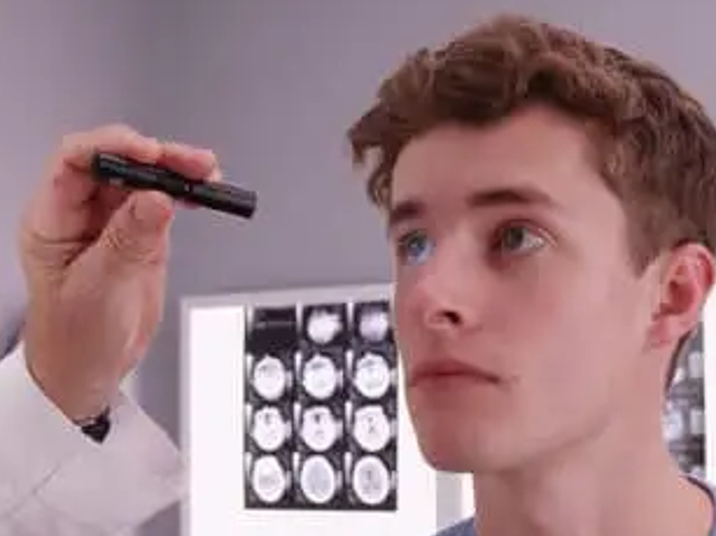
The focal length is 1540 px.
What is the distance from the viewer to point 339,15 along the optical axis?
3503 mm

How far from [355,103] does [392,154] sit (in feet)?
6.53

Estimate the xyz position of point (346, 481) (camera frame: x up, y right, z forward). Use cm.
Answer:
(-46, -3, 331)

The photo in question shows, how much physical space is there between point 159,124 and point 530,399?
2.45 meters

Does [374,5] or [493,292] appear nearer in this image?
[493,292]

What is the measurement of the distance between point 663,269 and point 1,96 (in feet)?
6.52

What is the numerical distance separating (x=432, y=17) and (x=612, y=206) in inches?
81.2

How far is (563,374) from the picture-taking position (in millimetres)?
1348

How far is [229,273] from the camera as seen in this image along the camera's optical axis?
11.6 ft

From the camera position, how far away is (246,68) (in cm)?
360

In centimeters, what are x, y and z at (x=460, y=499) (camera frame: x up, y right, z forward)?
(-49, 22, 323)

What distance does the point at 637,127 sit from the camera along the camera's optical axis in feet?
4.68

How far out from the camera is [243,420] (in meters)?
3.44

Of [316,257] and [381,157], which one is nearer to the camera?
[381,157]

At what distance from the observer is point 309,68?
3.52m

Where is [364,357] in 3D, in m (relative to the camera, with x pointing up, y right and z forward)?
(-0.19, 0.01, 3.31)

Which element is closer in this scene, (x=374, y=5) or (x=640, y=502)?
(x=640, y=502)

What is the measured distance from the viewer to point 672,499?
54.1 inches

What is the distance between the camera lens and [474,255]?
54.3 inches

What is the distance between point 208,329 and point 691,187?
2132mm

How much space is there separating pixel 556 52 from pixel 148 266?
419mm
